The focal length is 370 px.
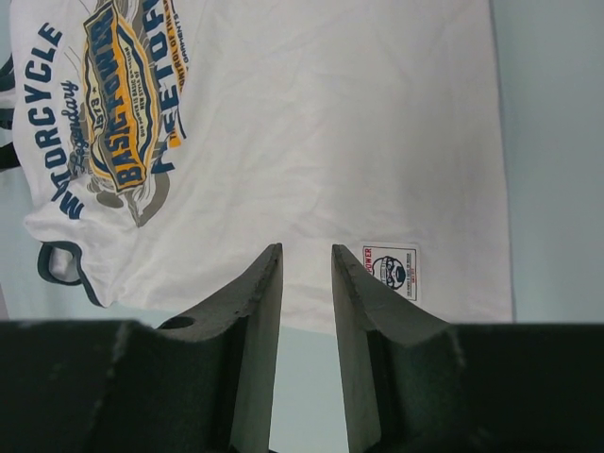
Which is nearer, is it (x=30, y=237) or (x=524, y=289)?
(x=524, y=289)

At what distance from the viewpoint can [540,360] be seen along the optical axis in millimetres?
34

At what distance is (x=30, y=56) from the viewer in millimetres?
423

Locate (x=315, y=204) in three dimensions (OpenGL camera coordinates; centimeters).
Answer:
(0.6, 1.7, -25.5)

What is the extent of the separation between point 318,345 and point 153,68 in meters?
0.28

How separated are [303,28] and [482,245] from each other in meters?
0.18

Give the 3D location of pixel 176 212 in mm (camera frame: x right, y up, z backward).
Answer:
(-118, 15, -334)

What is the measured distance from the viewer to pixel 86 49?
381 mm

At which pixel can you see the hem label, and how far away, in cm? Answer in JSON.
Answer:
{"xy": [389, 272], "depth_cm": 23.4}

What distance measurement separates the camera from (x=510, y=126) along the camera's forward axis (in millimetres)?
185

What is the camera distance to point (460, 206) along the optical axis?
20.4cm

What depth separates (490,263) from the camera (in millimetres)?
200

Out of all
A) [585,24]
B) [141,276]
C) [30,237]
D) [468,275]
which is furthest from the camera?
[30,237]

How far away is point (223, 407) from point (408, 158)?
0.600ft

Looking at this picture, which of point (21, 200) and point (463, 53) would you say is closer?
point (463, 53)

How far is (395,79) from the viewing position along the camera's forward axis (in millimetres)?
213

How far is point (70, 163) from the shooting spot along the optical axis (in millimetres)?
420

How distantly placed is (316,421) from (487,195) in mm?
208
